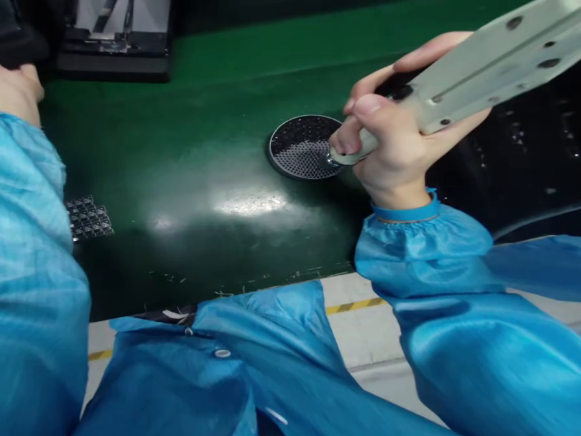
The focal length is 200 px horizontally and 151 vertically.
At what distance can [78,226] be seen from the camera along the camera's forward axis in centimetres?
20.5

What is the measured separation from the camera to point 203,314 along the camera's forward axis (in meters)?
0.348

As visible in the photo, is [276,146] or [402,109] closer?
[402,109]

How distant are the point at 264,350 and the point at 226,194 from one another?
0.283 metres

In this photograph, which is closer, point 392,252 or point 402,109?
point 402,109

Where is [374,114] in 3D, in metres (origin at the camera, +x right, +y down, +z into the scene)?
(0.052, -0.090, 0.151)

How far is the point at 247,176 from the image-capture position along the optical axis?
276 millimetres

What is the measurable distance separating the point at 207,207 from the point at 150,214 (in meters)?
0.081

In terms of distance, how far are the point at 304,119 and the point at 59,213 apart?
325mm

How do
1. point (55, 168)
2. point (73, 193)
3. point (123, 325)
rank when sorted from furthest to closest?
point (123, 325) → point (73, 193) → point (55, 168)

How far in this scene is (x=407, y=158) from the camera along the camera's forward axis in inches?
6.55

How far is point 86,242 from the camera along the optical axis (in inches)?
8.19

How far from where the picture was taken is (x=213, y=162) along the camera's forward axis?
10.31 inches

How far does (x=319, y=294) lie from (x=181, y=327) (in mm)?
288

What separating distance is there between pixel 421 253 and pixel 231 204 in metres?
0.213

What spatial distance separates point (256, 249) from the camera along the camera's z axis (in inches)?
10.97

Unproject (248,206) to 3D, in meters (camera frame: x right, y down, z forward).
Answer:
(-0.058, -0.021, 0.275)

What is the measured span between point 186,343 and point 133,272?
6.03 inches

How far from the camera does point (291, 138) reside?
0.935 ft

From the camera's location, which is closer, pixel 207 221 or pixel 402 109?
pixel 402 109

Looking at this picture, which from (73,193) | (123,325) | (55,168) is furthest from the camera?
(123,325)

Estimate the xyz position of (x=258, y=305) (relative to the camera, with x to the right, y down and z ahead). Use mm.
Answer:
(-62, 219, 398)

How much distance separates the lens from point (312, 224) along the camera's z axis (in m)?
0.304
